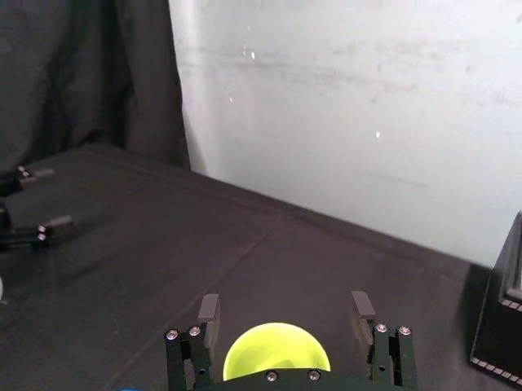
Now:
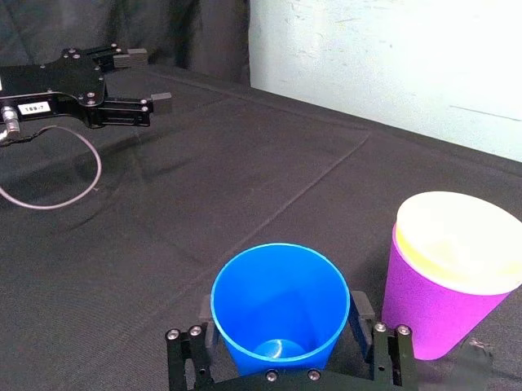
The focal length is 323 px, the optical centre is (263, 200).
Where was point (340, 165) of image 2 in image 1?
[246, 257]
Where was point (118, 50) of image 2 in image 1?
[25, 173]
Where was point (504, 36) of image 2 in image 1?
[396, 119]
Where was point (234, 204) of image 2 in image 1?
[140, 310]
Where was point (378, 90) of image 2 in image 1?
[304, 158]
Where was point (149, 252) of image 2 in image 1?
[46, 374]
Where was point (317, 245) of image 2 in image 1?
hidden
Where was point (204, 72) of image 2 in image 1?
[142, 147]
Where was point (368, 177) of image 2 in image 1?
[269, 269]
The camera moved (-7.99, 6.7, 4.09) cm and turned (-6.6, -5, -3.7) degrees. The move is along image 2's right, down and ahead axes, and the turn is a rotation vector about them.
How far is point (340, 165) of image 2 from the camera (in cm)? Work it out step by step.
Same point in image 1: (246, 257)
Lens distortion: small
With the camera's turn undone = (246, 257) rotated by (6.6, 5, 3.7) degrees = (272, 219)
Shift in x = 272 - 340 = -68 px
Pixels from centre = 272 - 263 = 9 px
Depth = (focal length * move right - pixels from centre * move ahead) / shift = (323 * (-7.99) - 9 * 4.09) / (-68) = (-2580.77 - 36.81) / (-68) = -2617.58 / (-68) = 38.5 cm
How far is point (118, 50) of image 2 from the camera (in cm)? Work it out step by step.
Same point in image 1: (25, 173)
Lens distortion: small
With the camera's turn undone = (25, 173) rotated by (6.6, 5, 3.7) degrees = (65, 124)
Shift in y = 124 - 50 = 74 px
Pixels from centre = 124 - 200 = -76 px
Depth = (focal length * move down - pixels from centre * move ahead) / shift = (323 * 6.7 - (-76) * 4.09) / 74 = (2164.1 - (-310.84)) / 74 = 2474.94 / 74 = 33.4 cm
